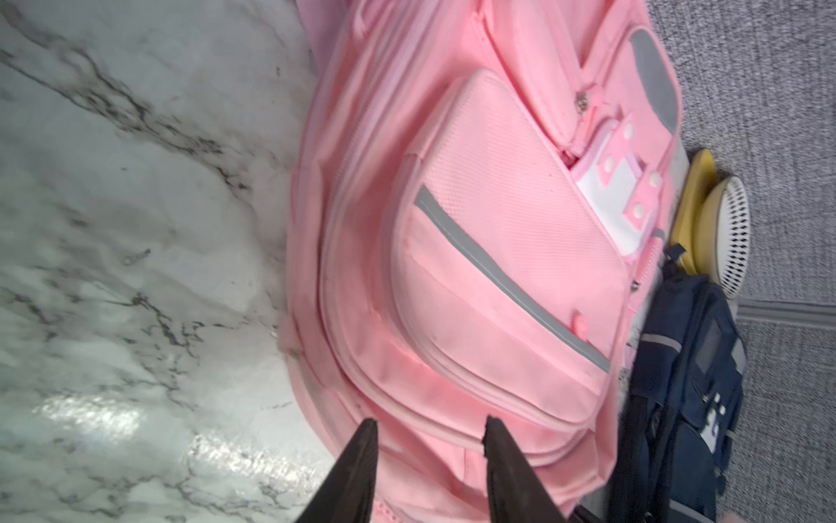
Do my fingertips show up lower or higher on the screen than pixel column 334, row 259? Lower
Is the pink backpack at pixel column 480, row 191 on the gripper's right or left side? Right
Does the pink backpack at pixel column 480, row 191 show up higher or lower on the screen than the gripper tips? Higher
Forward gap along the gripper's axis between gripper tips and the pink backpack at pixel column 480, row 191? 7.7 cm
